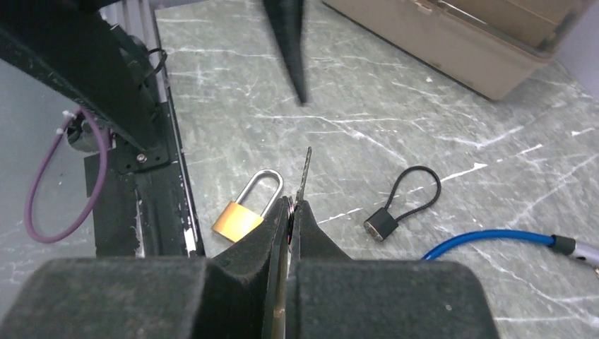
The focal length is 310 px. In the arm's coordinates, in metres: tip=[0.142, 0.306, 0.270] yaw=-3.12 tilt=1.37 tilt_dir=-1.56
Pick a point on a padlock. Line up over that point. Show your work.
Padlock: at (238, 220)
Going straight down, the gripper lands at: (293, 284)
Gap right in the picture ≈ -0.072 m
Gap up in the picture ≈ 0.075 m
Picture right, in the arm's axes = (cos(yaw), sin(yaw)) = (cos(-3.12), sin(-3.12)) = (-1.000, -0.022)
Picture up, in the arm's axes = (-sin(yaw), cos(yaw)) = (0.022, -1.000)
Move = gap right × picture right + gap up × picture up = -0.072 × (-1.000, -0.022) + 0.075 × (0.022, -1.000) = (0.074, -0.073) m
Target = tip + move = (0.142, 0.306) + (0.074, -0.073) = (0.216, 0.233) m
Length of the move = √(0.074² + (-0.073)²) = 0.104 m
Already lined up (within 0.02 m)? 0.104 ≥ 0.02, so no
